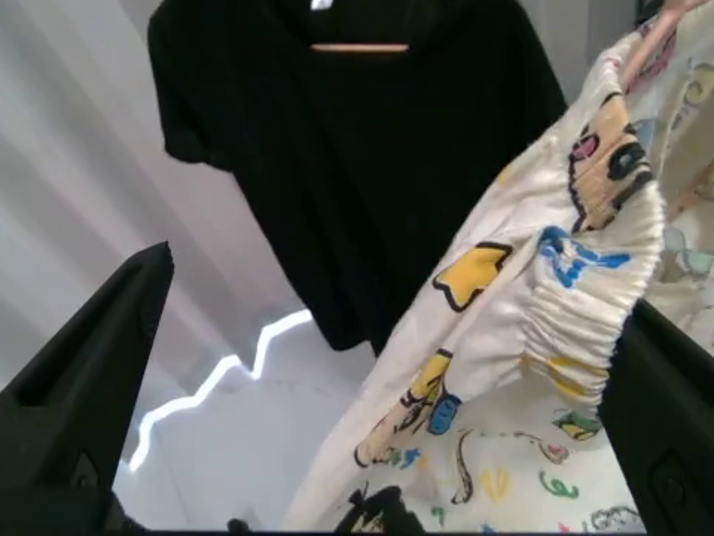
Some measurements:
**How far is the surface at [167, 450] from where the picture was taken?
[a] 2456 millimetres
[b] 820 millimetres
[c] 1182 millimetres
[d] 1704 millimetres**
[c]

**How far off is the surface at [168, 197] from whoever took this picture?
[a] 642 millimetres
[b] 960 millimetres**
[b]

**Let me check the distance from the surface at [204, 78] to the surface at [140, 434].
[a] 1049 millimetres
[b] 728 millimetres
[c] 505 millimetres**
[a]

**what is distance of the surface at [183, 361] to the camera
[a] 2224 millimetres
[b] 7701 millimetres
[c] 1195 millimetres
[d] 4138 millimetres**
[c]

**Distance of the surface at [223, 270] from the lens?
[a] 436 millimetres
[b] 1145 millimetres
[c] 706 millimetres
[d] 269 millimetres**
[b]

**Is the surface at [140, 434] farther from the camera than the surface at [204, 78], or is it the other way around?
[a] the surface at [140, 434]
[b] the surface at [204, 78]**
[a]

